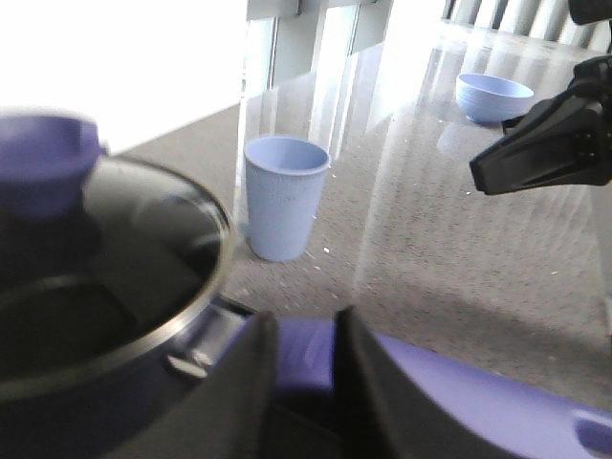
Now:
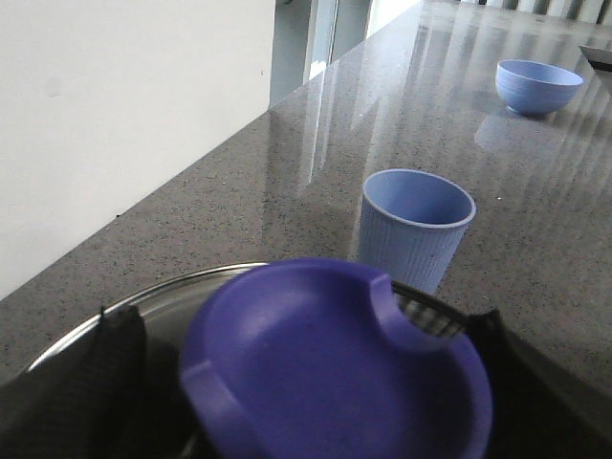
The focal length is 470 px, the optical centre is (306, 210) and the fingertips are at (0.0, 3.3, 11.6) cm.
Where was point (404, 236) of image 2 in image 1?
[265, 180]
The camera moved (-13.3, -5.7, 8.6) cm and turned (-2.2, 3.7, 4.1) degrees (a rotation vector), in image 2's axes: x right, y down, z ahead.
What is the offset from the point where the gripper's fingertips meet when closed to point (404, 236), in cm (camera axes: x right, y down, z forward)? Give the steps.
Match in image 1: (265, 180)
Lens distortion: small
Corrected for the turn = (265, 180) rotated by (2.2, -3.7, -4.1) degrees = (231, 166)
Parallax in x = 231 − 404 = -173 px
Pixels from centre = 231 − 306 = -75 px
Depth = (focal length × move right − pixels from centre × move ahead) / parallax = (470 × (-13.3) − (-75) × 8.6) / (-173) = (-6251 − (-645)) / (-173) = -5606 / (-173) = 32.4 cm
Right of the camera = (x − centre x) × depth / focal length = (404 − 306) × 32.4 / 470 = 6.8 cm
Down from the camera = (y − centre y) × depth / focal length = (236 − 210) × 32.4 / 470 = 1.8 cm
Offset = (right, down, depth) − fingertips = (6.8, 1.8, 32.4) − (0.0, 3.3, 11.6) = (6.8, -1.5, 20.8) cm
Would the fingertips close on that exact spot? no
